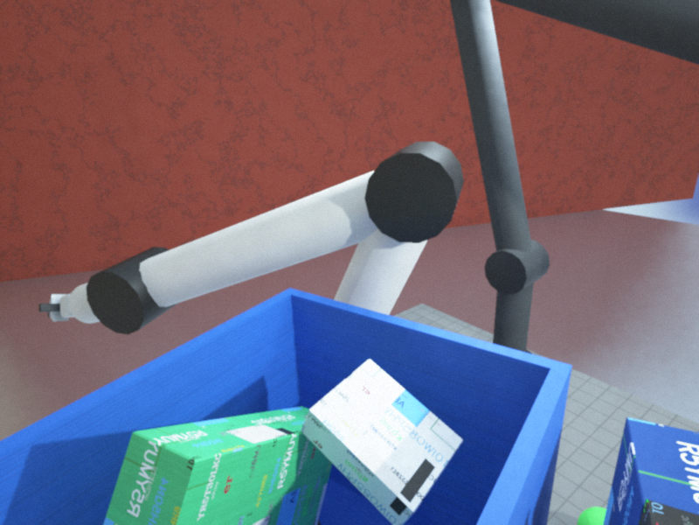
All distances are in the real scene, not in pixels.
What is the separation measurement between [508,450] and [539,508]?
54 millimetres

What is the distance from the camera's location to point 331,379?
438mm

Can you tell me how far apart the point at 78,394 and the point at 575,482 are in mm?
2140

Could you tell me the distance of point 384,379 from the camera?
33.4 centimetres

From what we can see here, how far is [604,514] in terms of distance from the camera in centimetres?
39.8

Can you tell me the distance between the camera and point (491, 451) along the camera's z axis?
1.158 ft

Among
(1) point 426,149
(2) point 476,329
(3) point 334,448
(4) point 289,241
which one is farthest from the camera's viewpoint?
(2) point 476,329

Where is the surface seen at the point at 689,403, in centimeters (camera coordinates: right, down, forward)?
(135.0, 56.0, 176.6)

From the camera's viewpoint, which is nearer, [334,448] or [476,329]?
[334,448]

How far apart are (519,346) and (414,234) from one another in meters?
0.286

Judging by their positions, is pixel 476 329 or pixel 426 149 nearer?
pixel 426 149

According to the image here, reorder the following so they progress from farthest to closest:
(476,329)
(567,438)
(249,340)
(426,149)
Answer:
(476,329), (567,438), (426,149), (249,340)

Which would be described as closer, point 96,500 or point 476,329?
point 96,500

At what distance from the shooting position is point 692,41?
35.7cm

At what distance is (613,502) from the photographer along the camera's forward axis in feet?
0.989

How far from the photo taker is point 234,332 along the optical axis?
15.02 inches

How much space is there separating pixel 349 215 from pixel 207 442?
28.1cm

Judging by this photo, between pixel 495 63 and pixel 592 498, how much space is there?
49.7cm

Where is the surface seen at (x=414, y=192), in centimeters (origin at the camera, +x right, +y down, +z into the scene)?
(6.2, -6.7, 42.6)

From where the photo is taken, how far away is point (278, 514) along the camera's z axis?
0.297m

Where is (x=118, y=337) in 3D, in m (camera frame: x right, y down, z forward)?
(-1.283, 0.415, 2.472)

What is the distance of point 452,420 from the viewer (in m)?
0.366

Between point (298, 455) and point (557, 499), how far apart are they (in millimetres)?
315
